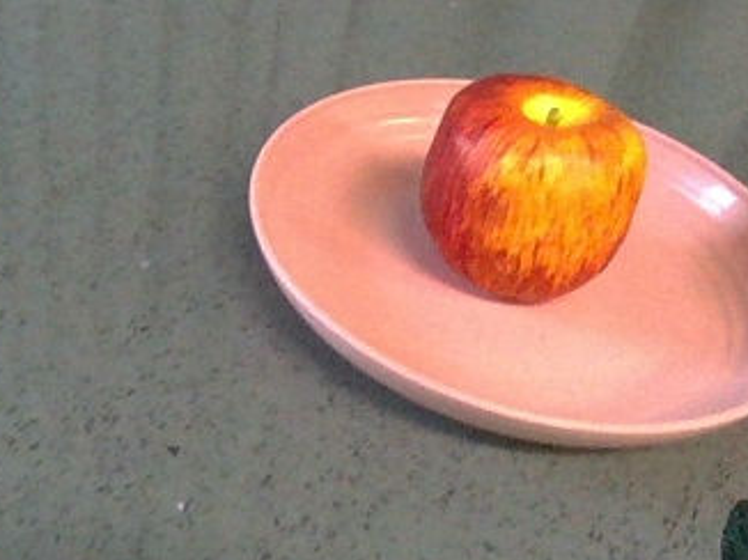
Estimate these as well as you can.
If a tool sits on the left side of the apple in the camera's view and pushes it sideways, will the apple move away from the gripper?
Answer:
Yes.
Where should a robot be, right or left of the wide pink plate at pixel (703, 322), to pull it away from the side edge of the picture it's nearest?
Answer:
Left.
Which way should the apple slide to get farther from the centre of the photo, right or left?
Answer:
Right.
